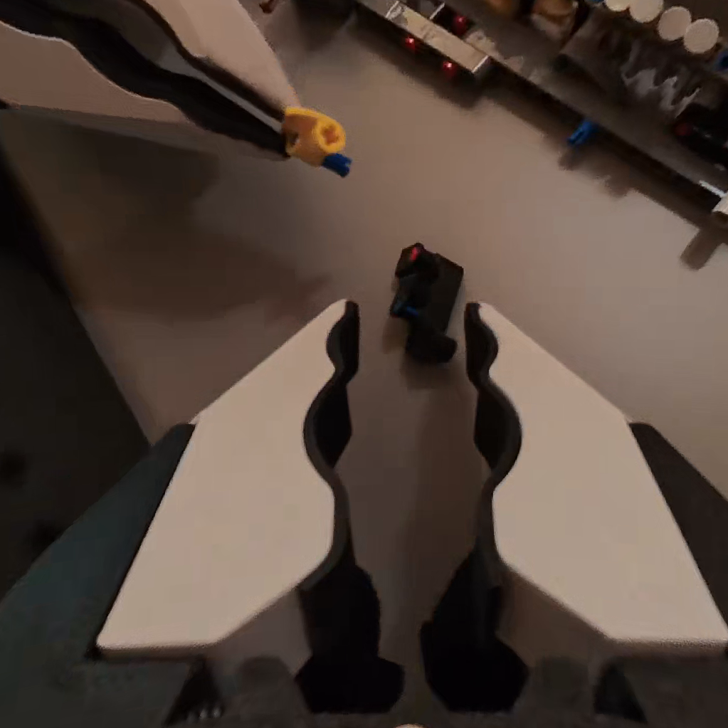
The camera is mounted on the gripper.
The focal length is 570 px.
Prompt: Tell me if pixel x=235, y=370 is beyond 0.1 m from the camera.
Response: Yes

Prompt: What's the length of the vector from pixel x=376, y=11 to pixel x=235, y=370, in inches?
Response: 4.9 in

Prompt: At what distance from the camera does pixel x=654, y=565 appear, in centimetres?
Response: 6.7 cm

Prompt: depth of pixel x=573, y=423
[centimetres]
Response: 9.1 cm

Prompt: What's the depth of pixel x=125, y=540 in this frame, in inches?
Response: 3.1 in

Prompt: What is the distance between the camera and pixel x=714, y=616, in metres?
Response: 0.061 m

